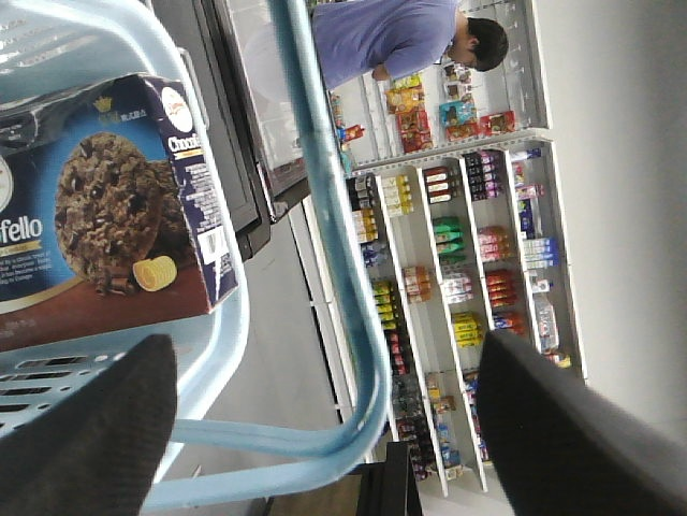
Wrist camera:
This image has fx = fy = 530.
- Guess how far the light blue basket near (219, 333) is from the lens. In centimetres, please. Answer in JSON.
- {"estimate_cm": 30.5}
- What depth does the camera see the cookies near (106, 215) at (centimetres)? Answer in JSON.
- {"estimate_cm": 27.4}
- Using depth, how far is the surface at (136, 478) from the cookies near (106, 215) (centimetres)? Answer in JSON.
- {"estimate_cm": 20.6}
- Distance from camera to the surface at (176, 66): does it exceed 12 cm? Answer in JSON.
- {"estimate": true}
- When you look at this picture and think about how far things are from the camera, which would you say is nearer, the surface at (366, 314) or the surface at (208, 340)? Answer in JSON.
- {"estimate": "surface at (366, 314)"}
- Tell me the distance from the viewpoint to the surface at (271, 161). In centimetres, please. Answer in JSON.
- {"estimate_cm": 104.4}
- Please tell me the depth of the surface at (159, 294) as seen from the camera. In centimetres, please. Answer in JSON.
- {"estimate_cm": 27.5}
- Say the depth of the surface at (256, 153). In centimetres, please. Answer in JSON.
- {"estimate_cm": 91.4}
